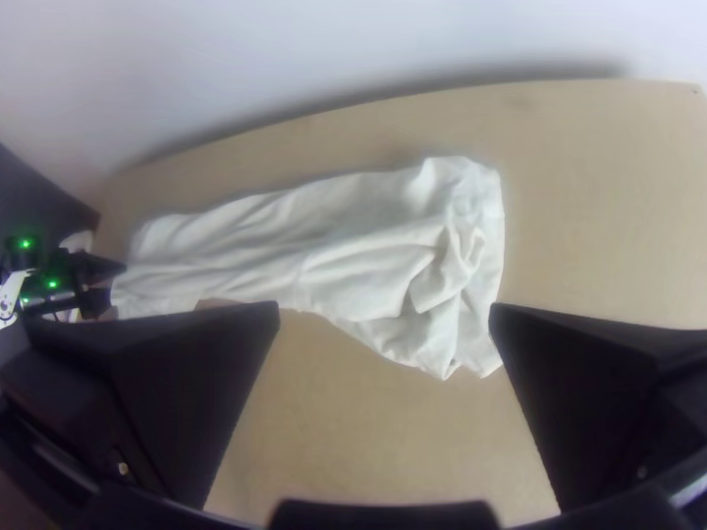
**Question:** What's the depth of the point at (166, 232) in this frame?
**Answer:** 0.470 m.

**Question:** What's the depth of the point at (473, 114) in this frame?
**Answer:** 0.355 m.

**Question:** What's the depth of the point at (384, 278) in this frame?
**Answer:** 0.310 m.

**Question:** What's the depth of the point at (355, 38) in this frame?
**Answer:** 0.424 m.

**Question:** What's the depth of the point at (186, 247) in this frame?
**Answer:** 0.446 m.

